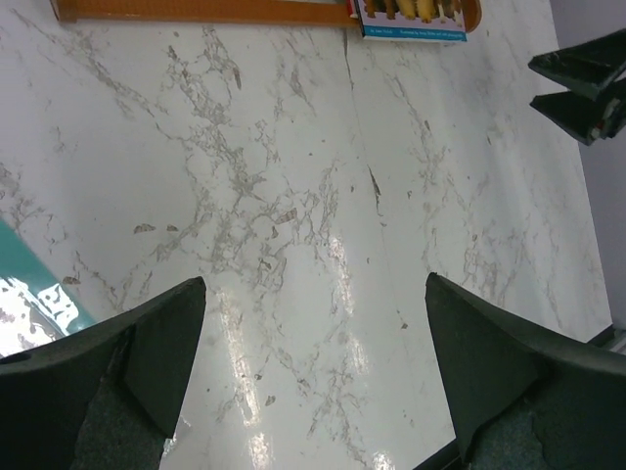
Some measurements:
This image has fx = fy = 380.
What's the along-axis gap between the gripper tips and the dog book near <394, 20>, in m? -> 0.364
how far is the dog book near <394, 20> off the gripper centerline, left or right, in m? -> right by 0.085
